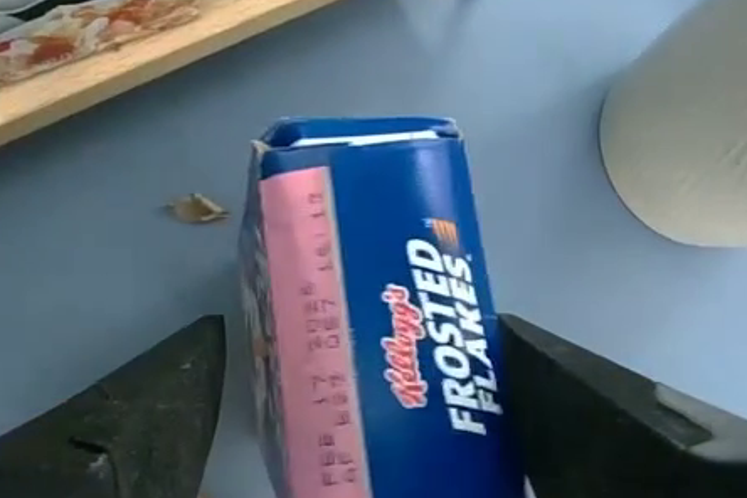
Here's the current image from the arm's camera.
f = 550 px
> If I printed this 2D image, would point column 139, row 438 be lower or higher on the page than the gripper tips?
lower
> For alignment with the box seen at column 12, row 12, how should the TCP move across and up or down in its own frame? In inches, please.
3.5 inches to the left and 2.5 inches up
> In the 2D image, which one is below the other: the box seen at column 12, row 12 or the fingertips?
the fingertips
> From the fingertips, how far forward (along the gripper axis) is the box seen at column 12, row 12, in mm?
approximately 54 millimeters
